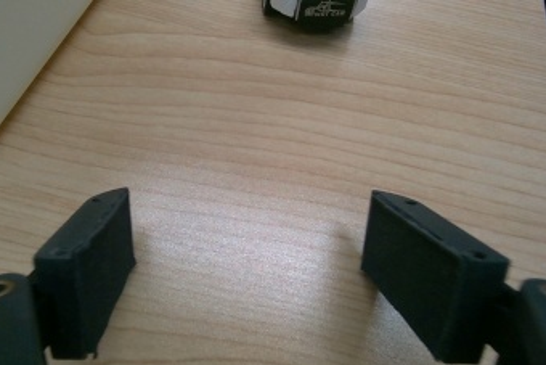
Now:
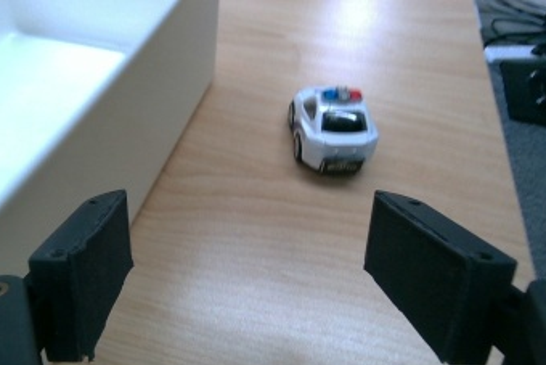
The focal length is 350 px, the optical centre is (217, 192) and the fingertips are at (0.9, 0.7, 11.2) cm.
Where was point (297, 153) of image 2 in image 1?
[265, 3]
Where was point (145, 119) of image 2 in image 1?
out of view
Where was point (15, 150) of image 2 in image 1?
out of view
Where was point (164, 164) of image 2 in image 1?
[84, 19]
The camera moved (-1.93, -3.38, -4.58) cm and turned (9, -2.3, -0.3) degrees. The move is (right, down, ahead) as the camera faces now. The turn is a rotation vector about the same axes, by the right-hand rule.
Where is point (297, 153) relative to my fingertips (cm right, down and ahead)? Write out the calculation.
In image 1: (265, 3)
Lens distortion: small
With the camera's turn undone = (265, 3) rotated by (-9, 2.3, 0.3) degrees = (276, 68)
Disparity in y = 68 - 153 = -85 px
Pixels from centre = 68 - 192 = -124 px
Depth = (focal length × move down - pixels from centre × move ahead) / disparity = (350 × (-3.38) - (-124) × (-4.58)) / (-85) = (-1183 - 567.92) / (-85) = -1750.92 / (-85) = 20.6 cm
Right of the camera = (x - centre x) × depth / focal length = (297 - 217) × 20.6 / 350 = 4.7 cm
Down from the camera = (y - centre y) × depth / focal length = (153 - 192) × 20.6 / 350 = -2.3 cm
From the fingertips = (right, down, depth) - fingertips = (4.7, -2.3, 20.6) - (0.9, 0.7, 11.2) = (3.8, -3.0, 9.4) cm
Between the fingers? no
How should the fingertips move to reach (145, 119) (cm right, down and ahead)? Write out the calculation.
In image 1: out of view, so can't triangulate
Estimated depth ≈ 16.4 cm
Right of the camera = (x - centre x) × depth / focal length = (145 - 217) × 16.4 / 350 = -3.4 cm
Down from the camera = (y - centre y) × depth / focal length = (119 - 192) × 16.4 / 350 = -3.4 cm
From the fingertips = (right, down, depth) - fingertips = (-3.4, -3.4, 16.4) - (0.9, 0.7, 11.2) = (-4.3, -4.1, 5.2) cm
Between the fingers? no
